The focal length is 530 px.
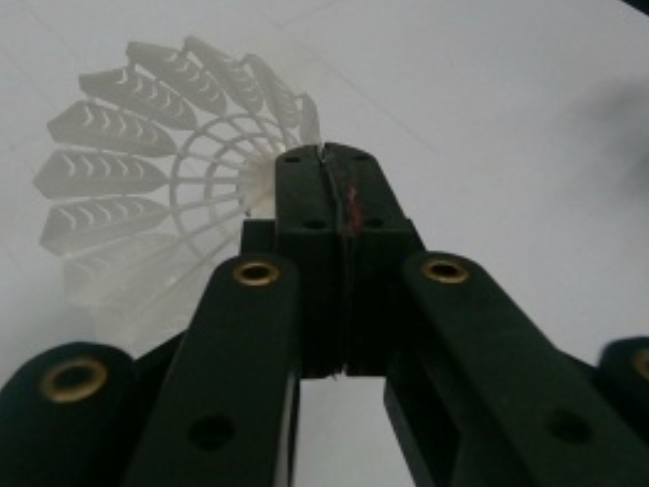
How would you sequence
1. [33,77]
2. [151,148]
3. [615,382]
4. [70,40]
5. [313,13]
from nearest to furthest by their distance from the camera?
[615,382]
[151,148]
[33,77]
[70,40]
[313,13]

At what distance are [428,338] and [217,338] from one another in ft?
0.091

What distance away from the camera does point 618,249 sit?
0.298 meters

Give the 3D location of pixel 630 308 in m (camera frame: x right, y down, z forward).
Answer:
(0.154, 0.033, 0.279)

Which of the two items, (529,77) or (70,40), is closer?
(70,40)

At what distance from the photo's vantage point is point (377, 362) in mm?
92

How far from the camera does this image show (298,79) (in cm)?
31.6

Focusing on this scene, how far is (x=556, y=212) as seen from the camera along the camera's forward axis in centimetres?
30.4

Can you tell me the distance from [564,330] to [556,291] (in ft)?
0.070

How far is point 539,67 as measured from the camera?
1.235 ft

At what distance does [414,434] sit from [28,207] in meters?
0.215

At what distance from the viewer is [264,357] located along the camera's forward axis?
2.48 inches

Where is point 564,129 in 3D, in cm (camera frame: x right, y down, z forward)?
(15.2, -7.3, 34.5)

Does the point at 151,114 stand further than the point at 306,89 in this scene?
No

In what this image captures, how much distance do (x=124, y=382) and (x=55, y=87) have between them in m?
0.263

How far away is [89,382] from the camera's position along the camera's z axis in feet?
0.195

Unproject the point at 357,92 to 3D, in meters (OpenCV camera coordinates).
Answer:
(0.020, -0.092, 0.321)

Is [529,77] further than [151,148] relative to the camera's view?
Yes

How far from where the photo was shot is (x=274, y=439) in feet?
0.172

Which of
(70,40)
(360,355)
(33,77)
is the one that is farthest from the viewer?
(70,40)

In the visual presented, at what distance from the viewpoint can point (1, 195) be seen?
0.231 metres

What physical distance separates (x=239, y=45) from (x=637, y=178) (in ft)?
0.841
